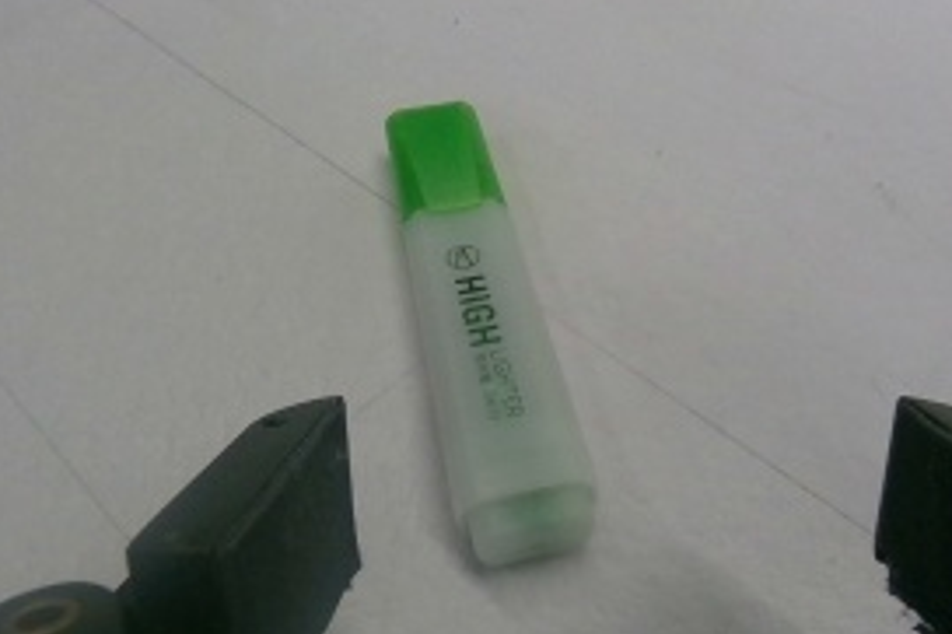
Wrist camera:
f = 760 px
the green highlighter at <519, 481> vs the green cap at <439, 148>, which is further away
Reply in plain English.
From the camera's viewpoint, the farther of the green highlighter at <519, 481> and the green cap at <439, 148> is the green cap.
